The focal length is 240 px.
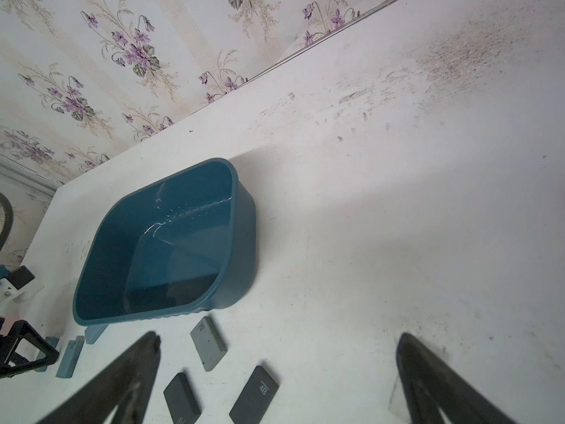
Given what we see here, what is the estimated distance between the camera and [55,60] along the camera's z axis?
44.7 centimetres

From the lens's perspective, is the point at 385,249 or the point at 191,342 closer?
the point at 385,249

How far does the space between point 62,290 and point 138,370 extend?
525mm

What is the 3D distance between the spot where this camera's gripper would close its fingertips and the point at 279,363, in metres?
0.149

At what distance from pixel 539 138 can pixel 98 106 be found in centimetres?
72.9

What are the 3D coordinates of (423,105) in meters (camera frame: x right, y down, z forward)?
(0.158, -0.112, 0.272)

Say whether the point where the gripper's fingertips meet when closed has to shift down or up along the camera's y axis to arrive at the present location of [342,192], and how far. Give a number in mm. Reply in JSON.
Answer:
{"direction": "up", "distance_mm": 70}

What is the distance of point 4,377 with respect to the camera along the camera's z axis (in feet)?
0.962

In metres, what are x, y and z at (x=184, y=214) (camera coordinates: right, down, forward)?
(-0.153, 0.004, 0.365)

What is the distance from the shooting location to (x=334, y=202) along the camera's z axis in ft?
0.876

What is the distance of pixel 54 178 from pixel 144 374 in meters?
0.888

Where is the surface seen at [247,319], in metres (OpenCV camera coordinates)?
(-0.038, 0.107, 0.253)

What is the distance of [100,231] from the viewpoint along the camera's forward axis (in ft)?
1.102

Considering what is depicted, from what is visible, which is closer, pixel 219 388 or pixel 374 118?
pixel 219 388

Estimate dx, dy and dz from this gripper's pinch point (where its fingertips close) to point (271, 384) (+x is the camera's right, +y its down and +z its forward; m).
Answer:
(-0.007, 0.091, 0.114)

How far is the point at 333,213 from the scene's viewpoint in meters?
0.261

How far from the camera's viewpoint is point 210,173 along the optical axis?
0.301 meters

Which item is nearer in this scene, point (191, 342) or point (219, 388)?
point (219, 388)

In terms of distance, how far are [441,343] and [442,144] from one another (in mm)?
171

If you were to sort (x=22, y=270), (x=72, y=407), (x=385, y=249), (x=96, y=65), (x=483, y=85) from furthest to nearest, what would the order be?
(x=96, y=65) > (x=22, y=270) > (x=483, y=85) > (x=385, y=249) > (x=72, y=407)

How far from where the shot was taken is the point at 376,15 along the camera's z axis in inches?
14.97

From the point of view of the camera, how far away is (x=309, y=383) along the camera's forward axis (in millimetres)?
204

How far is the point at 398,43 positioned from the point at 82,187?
75.0 centimetres

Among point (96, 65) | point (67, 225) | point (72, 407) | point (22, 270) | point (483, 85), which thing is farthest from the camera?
point (67, 225)

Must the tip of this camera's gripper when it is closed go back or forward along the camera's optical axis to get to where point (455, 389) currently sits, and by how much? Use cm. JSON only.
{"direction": "back", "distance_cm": 2.7}

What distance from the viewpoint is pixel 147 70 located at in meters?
0.473

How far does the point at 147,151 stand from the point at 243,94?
25.7 centimetres
